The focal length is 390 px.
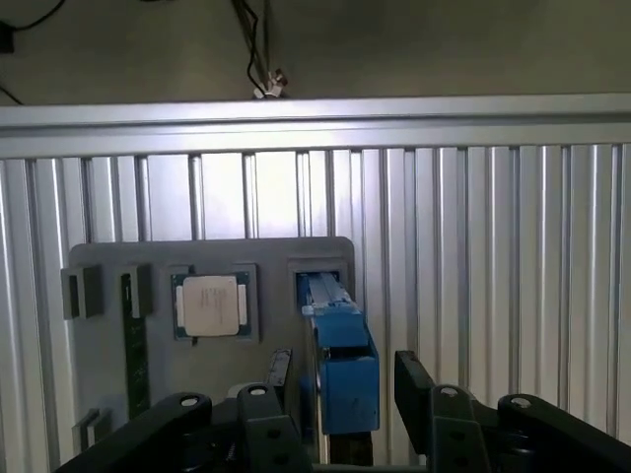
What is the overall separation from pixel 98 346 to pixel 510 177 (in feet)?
1.087

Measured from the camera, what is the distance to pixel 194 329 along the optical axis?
0.266 meters

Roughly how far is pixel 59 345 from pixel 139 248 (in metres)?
0.098

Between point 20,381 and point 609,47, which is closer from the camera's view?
point 20,381

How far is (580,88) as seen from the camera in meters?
1.114

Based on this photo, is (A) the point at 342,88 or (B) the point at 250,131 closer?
(B) the point at 250,131

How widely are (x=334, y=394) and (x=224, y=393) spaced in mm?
182

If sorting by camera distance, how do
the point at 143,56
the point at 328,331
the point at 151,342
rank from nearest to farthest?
the point at 328,331 < the point at 151,342 < the point at 143,56

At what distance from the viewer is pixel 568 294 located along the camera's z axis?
298mm

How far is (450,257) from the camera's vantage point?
293mm

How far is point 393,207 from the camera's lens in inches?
11.42

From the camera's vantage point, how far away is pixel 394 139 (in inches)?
11.29

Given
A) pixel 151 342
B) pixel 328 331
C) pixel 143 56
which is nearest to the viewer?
pixel 328 331

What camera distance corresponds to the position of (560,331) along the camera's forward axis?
299mm

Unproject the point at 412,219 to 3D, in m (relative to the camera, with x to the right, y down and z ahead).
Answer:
(0.073, -0.016, 0.292)

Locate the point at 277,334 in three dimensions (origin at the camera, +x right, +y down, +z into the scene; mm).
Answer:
(-27, 68, 283)

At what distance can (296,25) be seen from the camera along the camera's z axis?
108.3cm

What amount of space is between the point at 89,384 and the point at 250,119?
0.227 m

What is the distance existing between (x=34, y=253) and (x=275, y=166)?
18.9 cm

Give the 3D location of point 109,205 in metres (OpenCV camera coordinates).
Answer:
(-0.150, -0.026, 0.283)

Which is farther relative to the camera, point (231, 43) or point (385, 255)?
point (231, 43)

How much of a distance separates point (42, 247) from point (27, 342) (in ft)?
0.236

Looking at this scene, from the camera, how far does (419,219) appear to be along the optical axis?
29.1 centimetres
